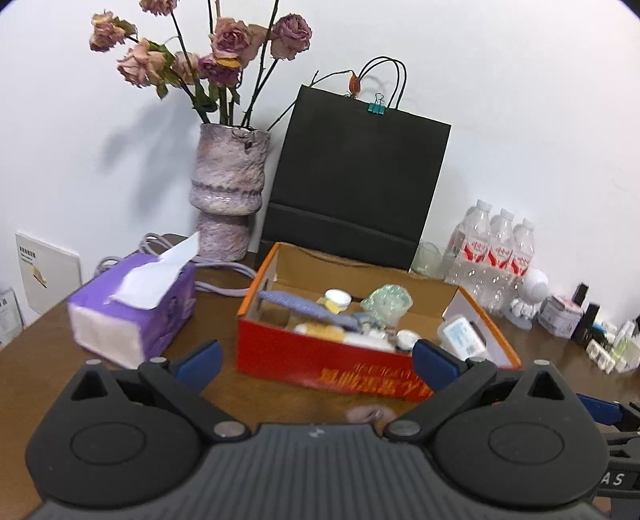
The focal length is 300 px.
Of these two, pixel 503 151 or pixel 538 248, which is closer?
pixel 503 151

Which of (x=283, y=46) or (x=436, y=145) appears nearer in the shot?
(x=283, y=46)

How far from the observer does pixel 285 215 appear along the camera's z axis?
475 millimetres

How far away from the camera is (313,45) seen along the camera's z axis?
0.459 m

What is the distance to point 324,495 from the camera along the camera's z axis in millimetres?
40

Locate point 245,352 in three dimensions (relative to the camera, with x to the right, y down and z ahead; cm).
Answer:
(-7.1, 8.2, 28.0)

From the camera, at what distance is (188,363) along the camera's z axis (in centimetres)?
10.5

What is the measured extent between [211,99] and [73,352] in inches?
16.35

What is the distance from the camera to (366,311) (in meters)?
0.427

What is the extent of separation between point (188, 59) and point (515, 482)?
0.558 meters

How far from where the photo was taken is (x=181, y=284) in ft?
1.012

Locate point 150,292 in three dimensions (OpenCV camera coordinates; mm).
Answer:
(-149, 21, 237)

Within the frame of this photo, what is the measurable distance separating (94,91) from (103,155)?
0.187 m

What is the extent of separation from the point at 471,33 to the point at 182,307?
0.717 meters

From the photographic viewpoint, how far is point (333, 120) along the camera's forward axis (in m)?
0.429

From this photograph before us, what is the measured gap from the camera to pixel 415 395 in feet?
0.973

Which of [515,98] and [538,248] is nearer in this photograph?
[515,98]

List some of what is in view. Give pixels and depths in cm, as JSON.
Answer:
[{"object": "small pale purple scrap", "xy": [366, 413], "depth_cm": 27.4}, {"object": "black paper bag", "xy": [355, 187], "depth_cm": 45.7}, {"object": "purple tissue box", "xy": [132, 315], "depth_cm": 22.6}, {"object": "red cardboard box", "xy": [328, 362], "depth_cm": 27.8}]
